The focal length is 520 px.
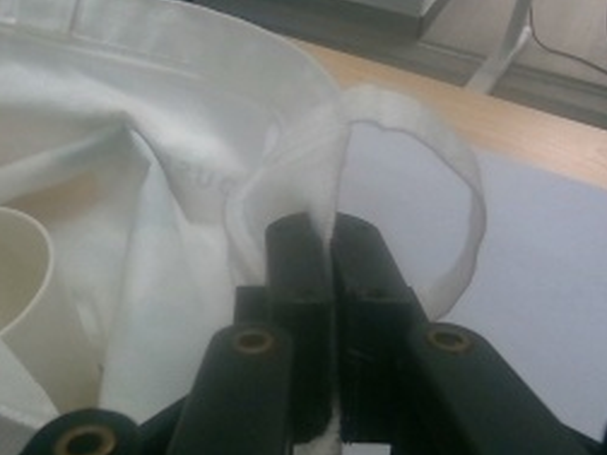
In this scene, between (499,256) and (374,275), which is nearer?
(374,275)

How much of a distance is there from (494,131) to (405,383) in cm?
39.1

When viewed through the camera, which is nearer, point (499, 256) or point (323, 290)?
point (323, 290)

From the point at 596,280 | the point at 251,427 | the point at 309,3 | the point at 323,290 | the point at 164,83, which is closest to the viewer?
the point at 251,427

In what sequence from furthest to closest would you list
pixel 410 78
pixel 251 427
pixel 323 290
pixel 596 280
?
pixel 410 78, pixel 596 280, pixel 323 290, pixel 251 427

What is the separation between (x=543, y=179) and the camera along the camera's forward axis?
1.173 ft

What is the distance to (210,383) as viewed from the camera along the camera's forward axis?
63mm

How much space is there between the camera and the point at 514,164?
367 mm

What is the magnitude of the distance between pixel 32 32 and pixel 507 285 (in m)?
0.27

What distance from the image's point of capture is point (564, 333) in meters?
0.28

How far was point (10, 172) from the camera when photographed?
9.28 inches

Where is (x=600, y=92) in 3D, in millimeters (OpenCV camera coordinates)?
(833, -379, 1519)

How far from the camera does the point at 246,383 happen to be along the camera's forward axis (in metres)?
0.06

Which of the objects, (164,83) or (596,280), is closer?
(164,83)

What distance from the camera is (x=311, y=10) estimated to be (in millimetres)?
1814

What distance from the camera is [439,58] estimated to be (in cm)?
163.6

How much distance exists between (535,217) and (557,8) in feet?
5.91

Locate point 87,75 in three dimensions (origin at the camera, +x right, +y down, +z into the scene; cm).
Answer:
(-9.0, -6.3, 21.2)

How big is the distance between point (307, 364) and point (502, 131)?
0.40 m

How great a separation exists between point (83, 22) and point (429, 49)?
161.3 cm

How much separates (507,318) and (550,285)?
0.04 meters

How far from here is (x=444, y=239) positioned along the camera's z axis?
322 mm

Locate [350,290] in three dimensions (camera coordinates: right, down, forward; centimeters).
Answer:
(0.7, 1.0, 8.2)
